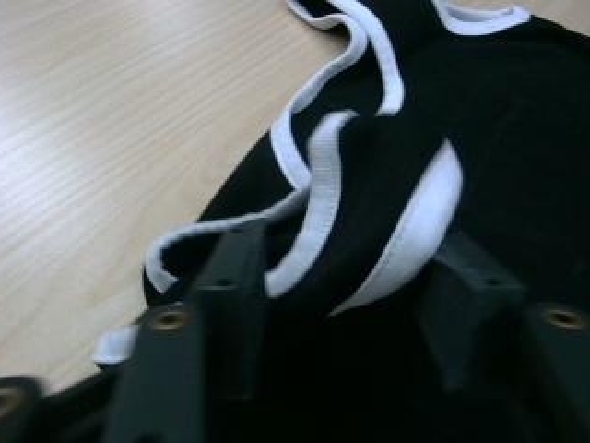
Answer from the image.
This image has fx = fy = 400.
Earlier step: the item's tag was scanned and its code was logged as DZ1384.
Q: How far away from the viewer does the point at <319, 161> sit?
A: approximately 110 millimetres
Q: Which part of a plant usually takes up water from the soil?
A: The roots
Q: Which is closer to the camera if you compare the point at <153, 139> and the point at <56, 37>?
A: the point at <153, 139>
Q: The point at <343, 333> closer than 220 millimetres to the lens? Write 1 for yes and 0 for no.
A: 1
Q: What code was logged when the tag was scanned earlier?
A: DZ1384
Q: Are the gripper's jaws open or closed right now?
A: They look open
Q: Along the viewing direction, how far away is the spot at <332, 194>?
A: approximately 105 millimetres
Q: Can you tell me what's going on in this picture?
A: A robot gripper's dark fingers are reaching around a bunched-up black fabric item with white trim that lies on a light wood-grain surface.
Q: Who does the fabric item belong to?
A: The photo can't tell me that
